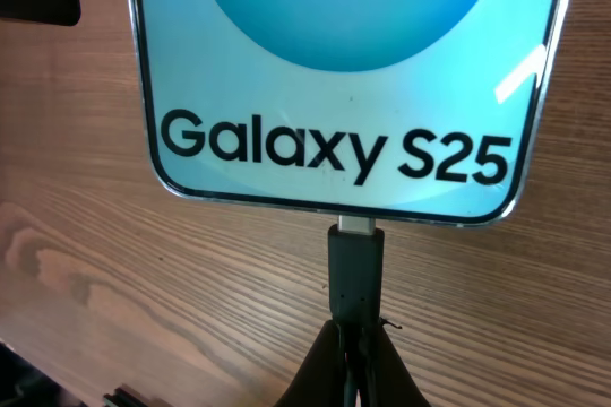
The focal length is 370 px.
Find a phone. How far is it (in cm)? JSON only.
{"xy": [346, 107], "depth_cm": 6.2}
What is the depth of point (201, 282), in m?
0.357
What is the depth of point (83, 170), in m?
0.432
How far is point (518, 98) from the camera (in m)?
0.059
